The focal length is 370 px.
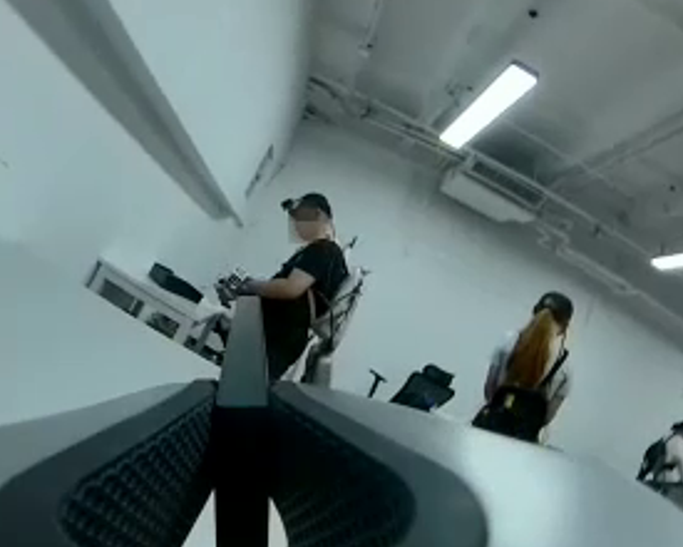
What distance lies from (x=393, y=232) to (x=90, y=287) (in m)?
3.38

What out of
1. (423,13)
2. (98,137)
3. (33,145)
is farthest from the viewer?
(423,13)

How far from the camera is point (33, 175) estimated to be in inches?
34.16

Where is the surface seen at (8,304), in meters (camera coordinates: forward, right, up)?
(0.577, -0.659, -0.091)

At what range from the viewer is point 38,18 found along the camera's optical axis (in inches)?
23.26

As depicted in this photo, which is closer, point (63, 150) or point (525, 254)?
point (63, 150)

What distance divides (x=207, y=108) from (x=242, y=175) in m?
1.26

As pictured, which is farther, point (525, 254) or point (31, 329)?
point (525, 254)

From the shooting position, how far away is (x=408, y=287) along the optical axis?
14.175 ft

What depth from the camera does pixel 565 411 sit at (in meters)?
4.57

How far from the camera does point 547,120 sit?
317.1cm

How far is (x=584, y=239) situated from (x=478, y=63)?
2682 mm

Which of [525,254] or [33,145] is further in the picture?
[525,254]

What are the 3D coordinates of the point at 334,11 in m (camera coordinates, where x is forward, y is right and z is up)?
(2.596, 0.026, 2.089)

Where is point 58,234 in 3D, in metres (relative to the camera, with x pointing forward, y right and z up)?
(1.132, -1.039, 0.113)

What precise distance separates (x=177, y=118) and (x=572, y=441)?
5603 mm

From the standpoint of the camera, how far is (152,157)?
1589 millimetres

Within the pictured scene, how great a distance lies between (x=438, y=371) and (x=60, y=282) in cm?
349.3

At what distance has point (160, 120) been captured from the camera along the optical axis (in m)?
1.47

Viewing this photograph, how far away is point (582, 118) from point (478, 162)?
114.4 centimetres

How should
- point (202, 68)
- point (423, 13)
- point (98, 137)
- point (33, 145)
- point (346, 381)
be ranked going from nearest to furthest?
point (33, 145) → point (98, 137) → point (202, 68) → point (423, 13) → point (346, 381)

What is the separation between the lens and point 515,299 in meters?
4.55

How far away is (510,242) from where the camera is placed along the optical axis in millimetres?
4594
